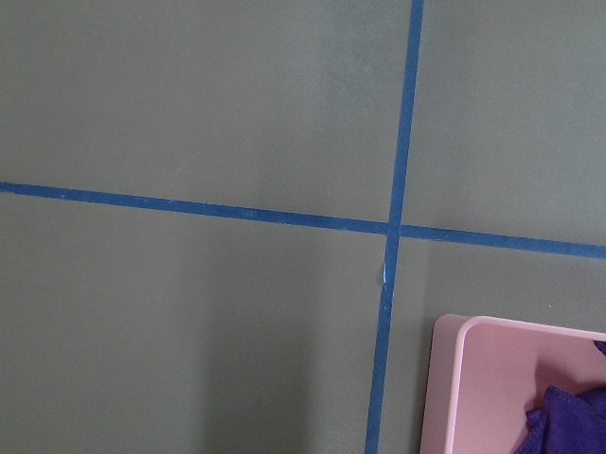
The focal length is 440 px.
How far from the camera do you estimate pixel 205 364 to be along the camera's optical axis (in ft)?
1.19

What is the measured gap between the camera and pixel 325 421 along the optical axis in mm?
352

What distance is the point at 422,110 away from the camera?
367mm

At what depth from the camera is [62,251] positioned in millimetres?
382

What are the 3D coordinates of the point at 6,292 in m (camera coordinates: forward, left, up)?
(0.383, 0.262, -0.059)

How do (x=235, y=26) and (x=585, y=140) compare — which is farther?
(x=235, y=26)

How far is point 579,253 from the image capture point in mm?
348

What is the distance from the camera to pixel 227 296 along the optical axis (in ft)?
1.20

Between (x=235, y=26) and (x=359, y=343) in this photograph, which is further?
(x=235, y=26)

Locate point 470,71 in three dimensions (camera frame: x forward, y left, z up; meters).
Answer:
(0.366, -0.139, 0.129)

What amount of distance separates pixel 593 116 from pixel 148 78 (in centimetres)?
37.8

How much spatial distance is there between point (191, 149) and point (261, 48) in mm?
108

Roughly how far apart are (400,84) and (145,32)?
23.1 centimetres

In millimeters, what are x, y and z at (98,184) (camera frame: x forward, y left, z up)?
(385, 180, 36)

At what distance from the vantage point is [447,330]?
0.958 feet

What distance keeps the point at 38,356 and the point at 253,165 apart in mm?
247

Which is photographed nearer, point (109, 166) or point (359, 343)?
point (359, 343)

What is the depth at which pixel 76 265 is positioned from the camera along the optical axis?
0.38 meters

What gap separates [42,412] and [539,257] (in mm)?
432

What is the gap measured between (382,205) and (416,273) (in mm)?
62

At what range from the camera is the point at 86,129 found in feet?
1.28
